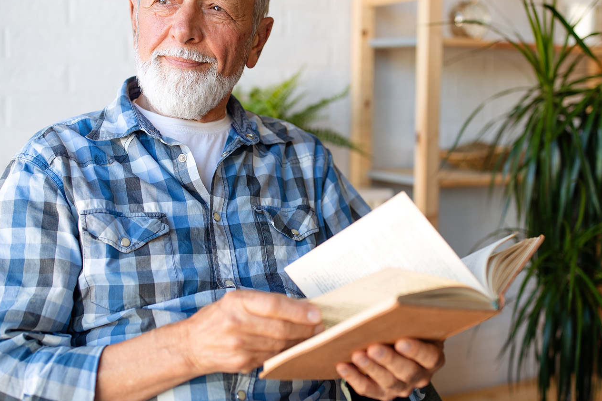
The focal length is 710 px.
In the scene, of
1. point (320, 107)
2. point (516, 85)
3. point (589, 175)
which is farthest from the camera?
point (516, 85)

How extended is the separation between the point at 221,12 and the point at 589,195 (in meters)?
1.04

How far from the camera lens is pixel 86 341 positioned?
114 centimetres

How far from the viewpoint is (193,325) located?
3.15ft

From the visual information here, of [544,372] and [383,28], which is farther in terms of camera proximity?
[383,28]

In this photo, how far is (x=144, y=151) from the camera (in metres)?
1.26

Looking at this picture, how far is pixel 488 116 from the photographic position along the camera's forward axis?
9.17 feet

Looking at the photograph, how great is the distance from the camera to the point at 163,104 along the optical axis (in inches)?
52.5

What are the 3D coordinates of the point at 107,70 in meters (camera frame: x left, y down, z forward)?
(0.56, -0.38, 2.07)

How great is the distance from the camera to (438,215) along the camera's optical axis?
260 cm

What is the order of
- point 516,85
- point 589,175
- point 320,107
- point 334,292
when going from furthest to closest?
point 516,85 > point 320,107 > point 589,175 > point 334,292

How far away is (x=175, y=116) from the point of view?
1358 millimetres

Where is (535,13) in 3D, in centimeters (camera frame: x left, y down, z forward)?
(-55, -44, 166)

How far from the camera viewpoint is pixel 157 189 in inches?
48.2

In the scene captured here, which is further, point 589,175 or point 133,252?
point 589,175

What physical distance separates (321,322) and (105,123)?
2.03 feet

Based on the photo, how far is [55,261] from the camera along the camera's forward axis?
3.60 ft

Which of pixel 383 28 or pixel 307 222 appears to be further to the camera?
pixel 383 28

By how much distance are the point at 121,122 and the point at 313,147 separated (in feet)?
1.35

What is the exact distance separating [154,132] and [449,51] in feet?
5.39

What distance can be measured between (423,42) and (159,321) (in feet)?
4.41

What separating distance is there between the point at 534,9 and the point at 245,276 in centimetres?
90

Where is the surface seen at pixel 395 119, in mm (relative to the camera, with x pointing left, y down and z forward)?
(-346, -296, 2604)
